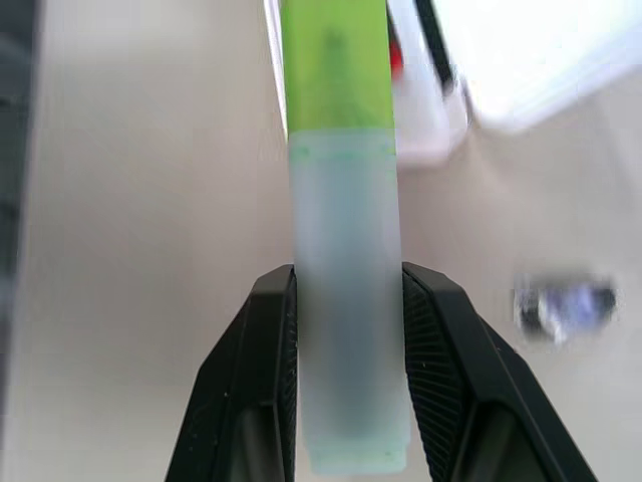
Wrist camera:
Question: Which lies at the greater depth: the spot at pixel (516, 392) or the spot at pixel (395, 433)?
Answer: The spot at pixel (395, 433) is further.

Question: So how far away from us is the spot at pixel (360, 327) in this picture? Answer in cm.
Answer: Maybe 8.3 cm.

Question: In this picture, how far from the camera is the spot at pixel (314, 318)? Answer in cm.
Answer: 8.5 cm, roughly.

